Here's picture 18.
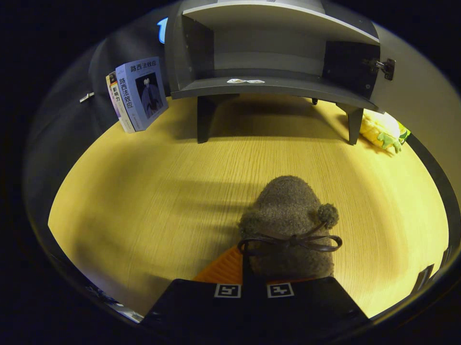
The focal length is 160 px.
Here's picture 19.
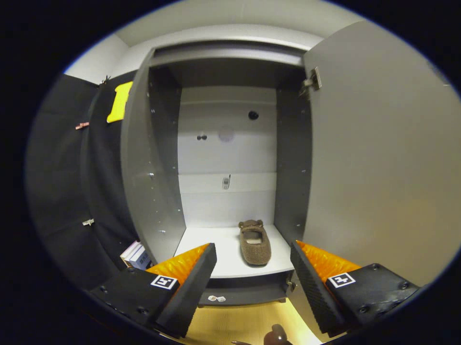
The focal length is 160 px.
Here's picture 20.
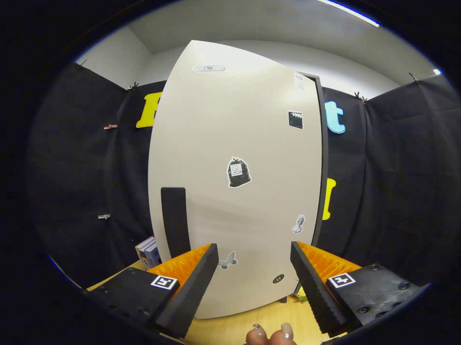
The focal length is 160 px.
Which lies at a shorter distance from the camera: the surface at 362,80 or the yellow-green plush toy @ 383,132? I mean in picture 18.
The surface at 362,80 is closer to the camera.
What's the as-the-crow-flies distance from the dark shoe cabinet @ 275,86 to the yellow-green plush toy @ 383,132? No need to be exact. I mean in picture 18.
Best guess: 11 in.
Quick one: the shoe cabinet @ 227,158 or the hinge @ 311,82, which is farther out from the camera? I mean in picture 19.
The more distant is the shoe cabinet.
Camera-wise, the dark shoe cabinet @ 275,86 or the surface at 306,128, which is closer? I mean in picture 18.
The nearer one is the dark shoe cabinet @ 275,86.
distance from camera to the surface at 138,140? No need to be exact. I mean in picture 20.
32 in from the camera.
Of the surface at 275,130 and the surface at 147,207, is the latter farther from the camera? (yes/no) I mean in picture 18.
No
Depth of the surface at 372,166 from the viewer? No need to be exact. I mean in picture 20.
Somewhere near 29 in.
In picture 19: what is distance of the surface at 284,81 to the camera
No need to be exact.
Estimated at 14 in.
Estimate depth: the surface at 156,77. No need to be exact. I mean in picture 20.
33 in from the camera.
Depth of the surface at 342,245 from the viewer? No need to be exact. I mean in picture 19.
About 7 in from the camera.
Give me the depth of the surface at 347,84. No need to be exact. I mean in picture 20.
Its depth is about 32 in.
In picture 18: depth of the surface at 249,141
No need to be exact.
It's about 11 in away.
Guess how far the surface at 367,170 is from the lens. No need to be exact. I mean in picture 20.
Maybe 31 in.
